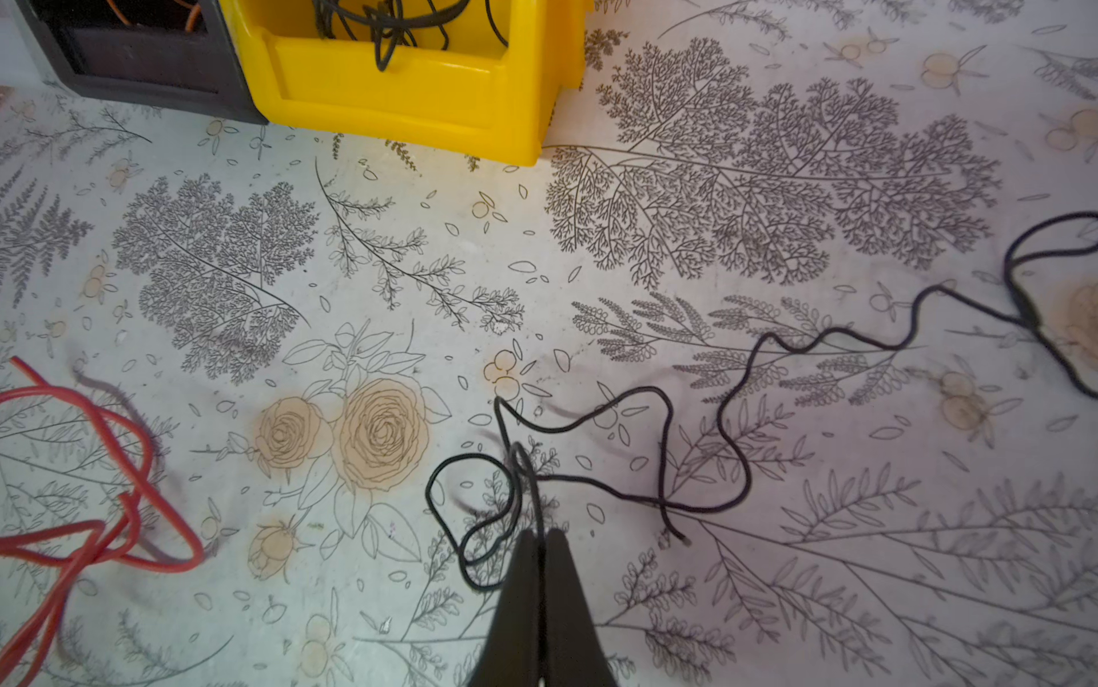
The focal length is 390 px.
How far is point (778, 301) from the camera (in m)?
0.134
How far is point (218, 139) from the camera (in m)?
0.203
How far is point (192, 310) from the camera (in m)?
0.178
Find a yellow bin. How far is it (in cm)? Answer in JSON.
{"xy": [466, 98], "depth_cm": 12.9}
